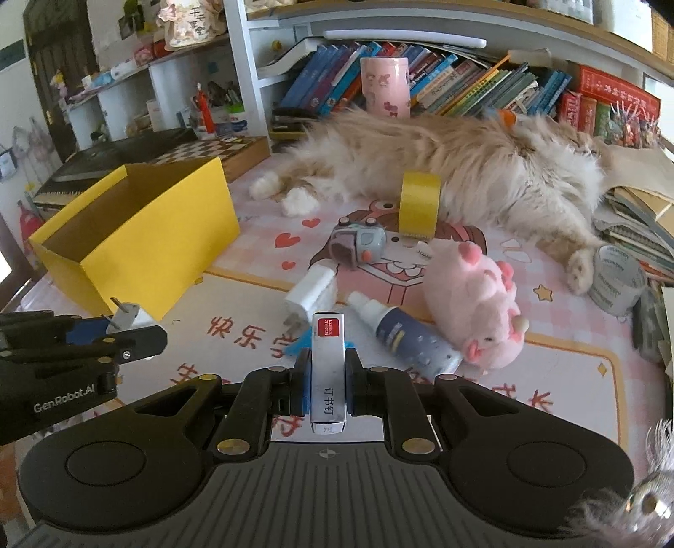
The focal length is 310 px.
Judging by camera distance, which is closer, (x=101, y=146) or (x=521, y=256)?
(x=521, y=256)

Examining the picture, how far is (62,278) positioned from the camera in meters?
0.28

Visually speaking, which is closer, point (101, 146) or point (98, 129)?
point (101, 146)

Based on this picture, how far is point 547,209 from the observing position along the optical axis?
318mm

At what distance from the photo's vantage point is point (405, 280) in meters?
0.33

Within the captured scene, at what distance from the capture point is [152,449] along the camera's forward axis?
5.0cm

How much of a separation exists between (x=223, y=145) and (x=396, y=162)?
0.41 m

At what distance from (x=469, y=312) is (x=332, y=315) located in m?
0.13

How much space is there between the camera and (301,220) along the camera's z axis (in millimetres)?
432

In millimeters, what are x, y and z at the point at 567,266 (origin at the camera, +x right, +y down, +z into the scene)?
(293, -17, 298)

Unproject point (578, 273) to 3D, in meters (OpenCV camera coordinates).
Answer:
(0.286, -0.008, 0.272)

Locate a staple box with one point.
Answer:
(327,371)

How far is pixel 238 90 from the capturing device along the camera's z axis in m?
0.80

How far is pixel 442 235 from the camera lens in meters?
0.38

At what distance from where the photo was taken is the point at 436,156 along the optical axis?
359 mm

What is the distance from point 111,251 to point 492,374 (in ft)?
1.17

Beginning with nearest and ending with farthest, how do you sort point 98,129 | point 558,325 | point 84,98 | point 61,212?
point 558,325, point 61,212, point 84,98, point 98,129

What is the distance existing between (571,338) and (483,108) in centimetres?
45.1
